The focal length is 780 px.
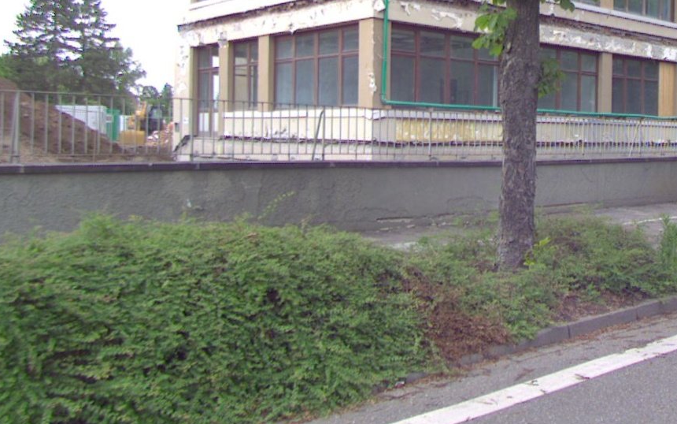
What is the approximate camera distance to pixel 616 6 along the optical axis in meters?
30.0

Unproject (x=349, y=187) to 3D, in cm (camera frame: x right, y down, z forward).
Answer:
(16, -33, 1100)

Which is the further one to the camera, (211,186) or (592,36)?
(592,36)

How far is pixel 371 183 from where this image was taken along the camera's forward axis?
441 inches

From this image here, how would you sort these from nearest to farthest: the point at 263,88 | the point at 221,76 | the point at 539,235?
the point at 539,235
the point at 263,88
the point at 221,76

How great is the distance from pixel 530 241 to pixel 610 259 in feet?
3.16

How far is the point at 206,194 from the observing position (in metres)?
9.72

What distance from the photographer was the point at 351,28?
77.8 ft

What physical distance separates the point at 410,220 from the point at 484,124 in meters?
14.7

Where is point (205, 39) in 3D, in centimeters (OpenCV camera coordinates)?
(-513, -648, 3068)

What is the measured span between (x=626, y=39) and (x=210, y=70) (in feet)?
55.1

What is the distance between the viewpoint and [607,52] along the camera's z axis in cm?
2947

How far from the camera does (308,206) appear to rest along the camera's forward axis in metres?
10.6

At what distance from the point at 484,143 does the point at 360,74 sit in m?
5.33

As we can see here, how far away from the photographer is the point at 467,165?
12352 mm

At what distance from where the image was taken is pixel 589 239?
7482mm

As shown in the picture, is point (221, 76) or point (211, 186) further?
point (221, 76)

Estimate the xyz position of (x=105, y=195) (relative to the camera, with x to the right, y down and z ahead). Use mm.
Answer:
(-2548, -201, 8974)

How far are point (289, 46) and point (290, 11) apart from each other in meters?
1.88

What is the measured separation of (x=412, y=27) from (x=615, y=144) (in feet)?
37.3

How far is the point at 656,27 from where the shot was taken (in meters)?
31.4

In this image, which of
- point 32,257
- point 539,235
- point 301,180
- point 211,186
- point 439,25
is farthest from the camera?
point 439,25

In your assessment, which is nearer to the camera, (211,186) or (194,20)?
(211,186)
